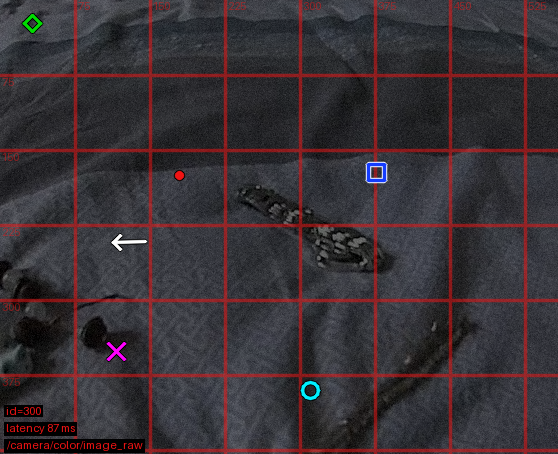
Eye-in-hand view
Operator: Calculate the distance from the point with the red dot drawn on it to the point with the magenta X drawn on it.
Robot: 3.7 in.
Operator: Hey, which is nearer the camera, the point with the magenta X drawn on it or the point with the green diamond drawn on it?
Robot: The point with the magenta X drawn on it.
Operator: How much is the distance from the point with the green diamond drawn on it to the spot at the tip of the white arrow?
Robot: 16.1 in.
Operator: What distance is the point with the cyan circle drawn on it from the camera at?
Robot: 5.2 in.
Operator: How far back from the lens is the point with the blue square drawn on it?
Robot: 8.9 in.
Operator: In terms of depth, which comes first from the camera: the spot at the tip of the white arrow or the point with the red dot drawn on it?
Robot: The spot at the tip of the white arrow.
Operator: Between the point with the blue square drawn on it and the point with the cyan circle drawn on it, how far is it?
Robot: 4.8 in.
